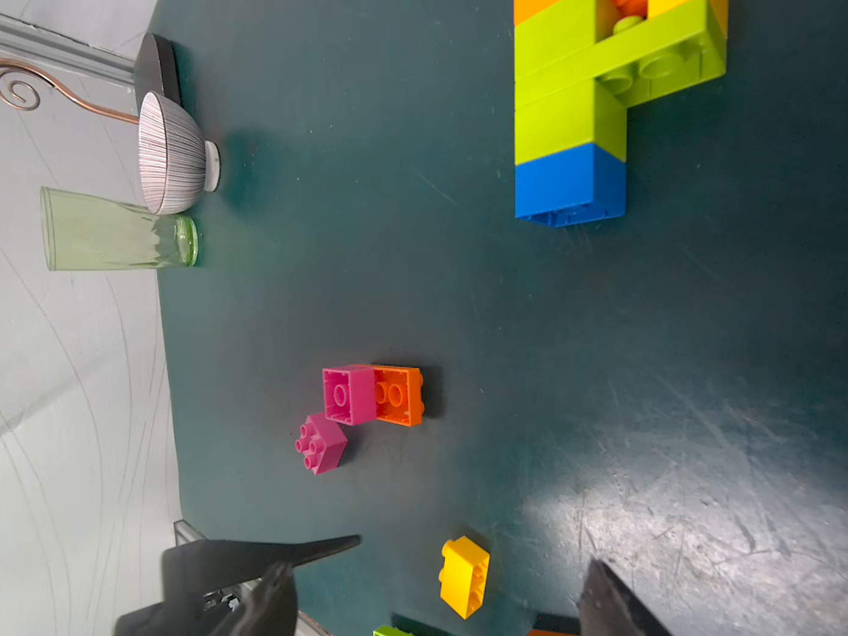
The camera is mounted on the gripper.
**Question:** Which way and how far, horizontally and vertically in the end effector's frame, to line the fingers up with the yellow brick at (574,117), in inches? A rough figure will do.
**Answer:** 2 to the right, 4 up

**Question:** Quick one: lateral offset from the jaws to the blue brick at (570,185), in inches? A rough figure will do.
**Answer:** 2 to the right

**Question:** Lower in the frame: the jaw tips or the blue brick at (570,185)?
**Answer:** the jaw tips

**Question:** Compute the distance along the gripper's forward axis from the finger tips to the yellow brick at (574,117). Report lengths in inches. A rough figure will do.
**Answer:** 4

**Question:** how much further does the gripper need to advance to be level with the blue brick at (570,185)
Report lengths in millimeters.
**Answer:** 95

